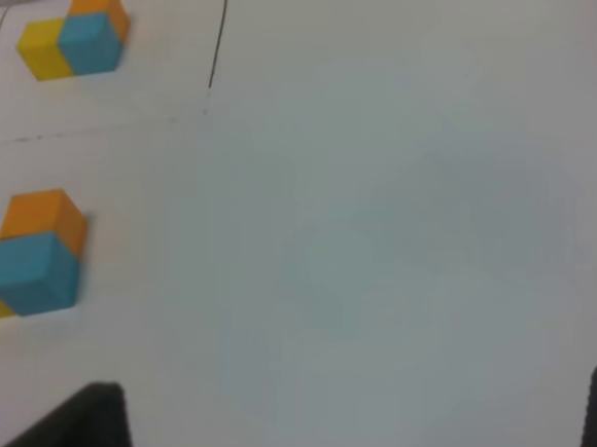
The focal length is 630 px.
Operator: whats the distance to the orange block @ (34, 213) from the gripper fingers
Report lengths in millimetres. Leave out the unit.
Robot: 338
